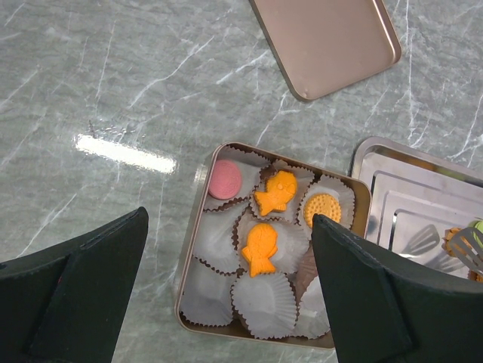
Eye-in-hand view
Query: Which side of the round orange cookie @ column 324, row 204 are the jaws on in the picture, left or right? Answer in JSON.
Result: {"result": "left"}
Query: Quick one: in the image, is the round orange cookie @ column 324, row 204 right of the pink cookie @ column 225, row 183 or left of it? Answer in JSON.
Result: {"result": "right"}
